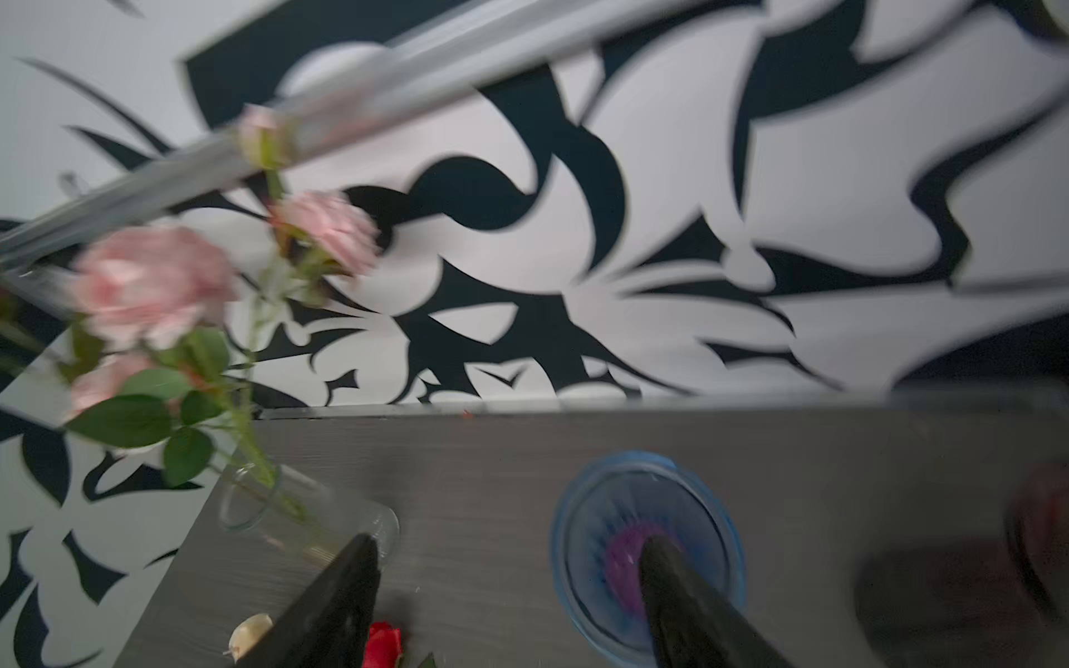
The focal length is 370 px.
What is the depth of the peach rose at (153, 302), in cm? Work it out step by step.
Physical span ≈ 6.5 cm
Opposite edges: (152, 228), (155, 347)
Span in pixels = √((155 − 152)² + (347 − 228)²) = 119 px
Depth = focal length × physical span ÷ span in pixels = 370 × 6.5 ÷ 119 = 20.2 cm
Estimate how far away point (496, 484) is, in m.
0.50
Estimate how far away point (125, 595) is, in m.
0.60
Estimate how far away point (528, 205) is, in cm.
34.0
